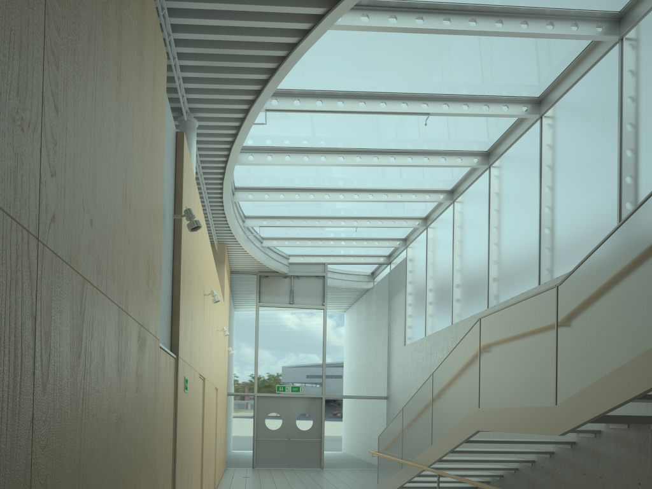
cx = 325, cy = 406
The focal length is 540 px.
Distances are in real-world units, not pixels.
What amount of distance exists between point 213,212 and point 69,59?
921 centimetres

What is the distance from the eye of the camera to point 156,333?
376cm

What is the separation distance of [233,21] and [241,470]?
1119 cm

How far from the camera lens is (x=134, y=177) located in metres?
2.95

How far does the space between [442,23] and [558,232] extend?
9.82 feet

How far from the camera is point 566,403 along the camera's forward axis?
14.0 ft

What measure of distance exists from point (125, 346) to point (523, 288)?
692 cm

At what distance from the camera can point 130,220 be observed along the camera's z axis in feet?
9.43

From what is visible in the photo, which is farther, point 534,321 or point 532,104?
point 532,104

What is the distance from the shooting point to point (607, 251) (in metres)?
3.86

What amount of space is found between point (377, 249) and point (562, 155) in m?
8.54

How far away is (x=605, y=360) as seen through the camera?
3.86 meters

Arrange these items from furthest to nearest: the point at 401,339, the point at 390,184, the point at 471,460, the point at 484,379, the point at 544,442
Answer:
the point at 401,339
the point at 390,184
the point at 471,460
the point at 544,442
the point at 484,379

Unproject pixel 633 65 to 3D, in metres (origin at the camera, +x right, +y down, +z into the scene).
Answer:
(3.37, -3.75, 5.94)

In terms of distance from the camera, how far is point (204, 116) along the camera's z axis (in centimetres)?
699

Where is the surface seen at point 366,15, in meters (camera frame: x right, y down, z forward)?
(0.43, -4.16, 5.76)

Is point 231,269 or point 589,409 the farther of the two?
point 231,269

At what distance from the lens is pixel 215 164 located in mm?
8316

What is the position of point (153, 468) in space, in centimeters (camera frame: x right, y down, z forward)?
(-119, 43, 373)

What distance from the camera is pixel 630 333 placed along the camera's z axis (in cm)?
361

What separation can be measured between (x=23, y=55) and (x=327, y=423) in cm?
1451

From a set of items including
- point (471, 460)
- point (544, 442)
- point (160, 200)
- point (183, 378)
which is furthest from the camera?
point (471, 460)

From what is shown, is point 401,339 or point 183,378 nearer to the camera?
point 183,378
